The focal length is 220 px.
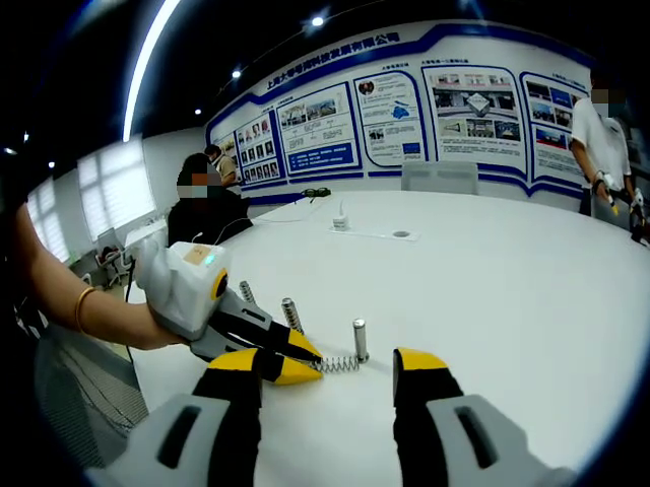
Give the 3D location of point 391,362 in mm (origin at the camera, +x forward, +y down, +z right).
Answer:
(199, 120, 67)

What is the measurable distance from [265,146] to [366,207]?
2855mm

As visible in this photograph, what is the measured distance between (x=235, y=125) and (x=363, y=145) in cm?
255.4

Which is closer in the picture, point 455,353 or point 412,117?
point 455,353

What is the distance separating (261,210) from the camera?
12.288 feet

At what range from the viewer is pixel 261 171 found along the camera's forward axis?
3271 mm

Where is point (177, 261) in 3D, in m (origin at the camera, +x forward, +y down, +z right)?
(0.126, 0.008, -0.110)

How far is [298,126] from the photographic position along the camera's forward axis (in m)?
2.481

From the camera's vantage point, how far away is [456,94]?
131.9 centimetres

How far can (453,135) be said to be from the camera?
1553 mm

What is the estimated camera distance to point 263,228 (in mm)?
759

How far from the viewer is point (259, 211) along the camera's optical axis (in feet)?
12.478

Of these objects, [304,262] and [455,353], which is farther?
[304,262]

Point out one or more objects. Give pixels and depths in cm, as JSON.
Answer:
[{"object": "white power strip", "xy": [370, 234], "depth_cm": 53.7}, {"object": "spring", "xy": [341, 363], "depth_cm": 20.8}, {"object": "bare metal pin", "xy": [361, 339], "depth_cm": 19.1}]

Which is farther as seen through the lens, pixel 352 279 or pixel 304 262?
pixel 304 262

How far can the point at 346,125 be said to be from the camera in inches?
83.85

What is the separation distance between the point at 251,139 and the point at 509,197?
3.688 m

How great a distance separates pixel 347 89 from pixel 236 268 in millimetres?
2367
